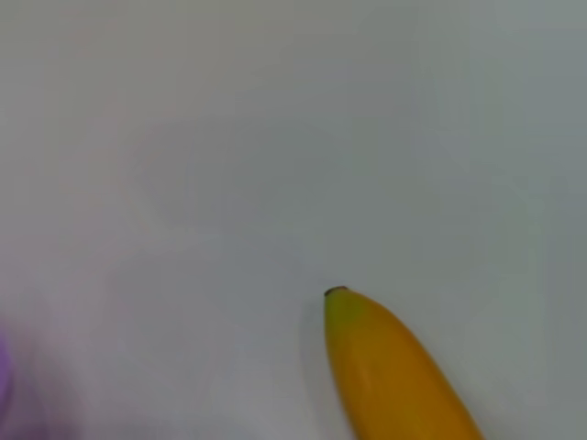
Query: Camera-to-spot at pixel 316,327 range in cm? Round it. Number only.
Result: 22
Query: Which is at a greater distance from the camera, the spot at pixel 521,39 or the spot at pixel 348,281?
Result: spot at pixel 521,39
Query: Need depth of the spot at pixel 71,240 from the camera. [cm] Round it. Number only.
Result: 25
Query: Is the spot at pixel 89,250 at a shallower depth than the spot at pixel 216,64? Answer yes or no.
Result: yes
Query: The spot at pixel 470,99 — depth in cm? Round it. Number only.
Result: 28
Query: how far is the spot at pixel 470,99 from the spot at pixel 521,39 in real life
[cm] Round it. Number only.
Result: 5
Query: Report the point-to-point distance between the spot at pixel 348,281 and the spot at pixel 89,250. [cm] Round it. Number only.
Result: 11
